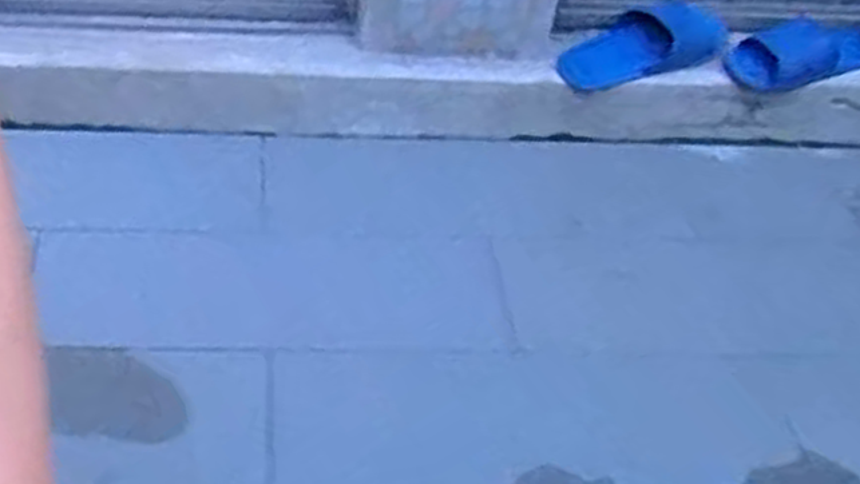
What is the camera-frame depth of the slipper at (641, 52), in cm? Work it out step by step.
Edges: (555, 69), (724, 24)
Actual span across the line of sight ~ 27.1 cm
Span in pixels = sqrt((724 - 555)**2 + (69 - 24)**2) = 175 px
Focal length ~ 1040 px
Depth = focal length * actual span / span in pixels = 1040 * 27.1 / 175 = 161.1 cm
